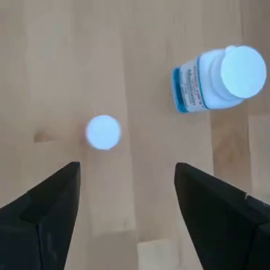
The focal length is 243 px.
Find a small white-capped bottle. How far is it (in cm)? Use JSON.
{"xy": [211, 81], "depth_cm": 18.7}
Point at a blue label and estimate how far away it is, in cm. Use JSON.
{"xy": [190, 86], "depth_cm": 21.6}
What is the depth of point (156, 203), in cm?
25.5
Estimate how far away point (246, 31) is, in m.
0.271
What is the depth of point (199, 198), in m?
0.084
